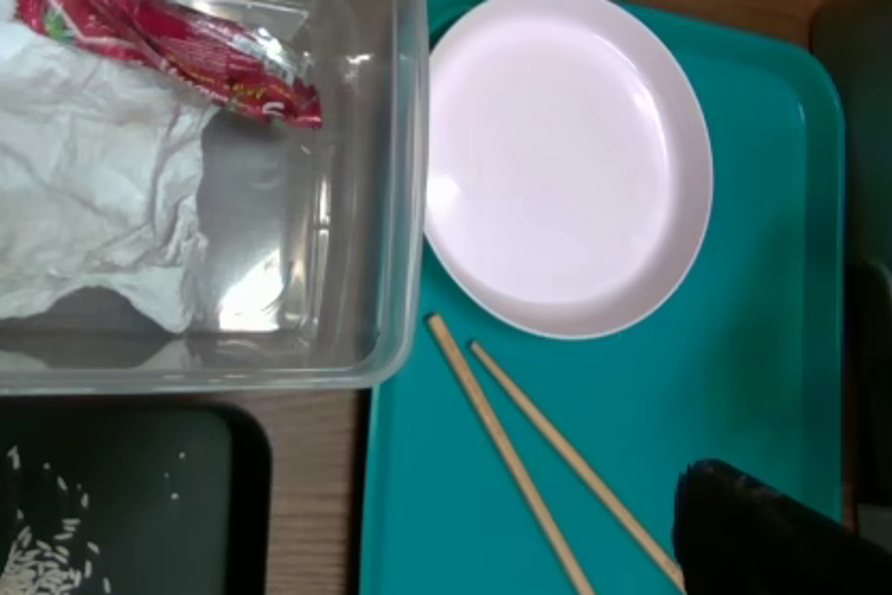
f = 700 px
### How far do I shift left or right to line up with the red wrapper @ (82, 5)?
10.9 centimeters to the left

